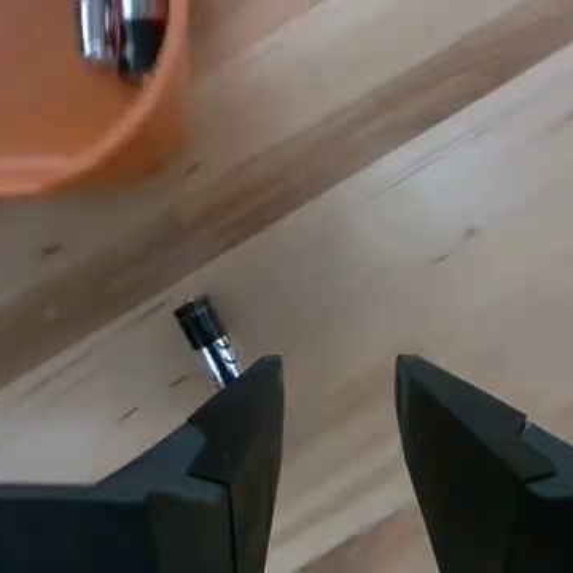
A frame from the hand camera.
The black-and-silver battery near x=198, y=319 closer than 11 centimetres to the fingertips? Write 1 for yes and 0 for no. 1
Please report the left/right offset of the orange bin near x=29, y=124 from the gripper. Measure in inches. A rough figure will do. Left: 3 inches
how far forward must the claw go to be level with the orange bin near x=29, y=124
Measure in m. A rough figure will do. Around 0.05 metres
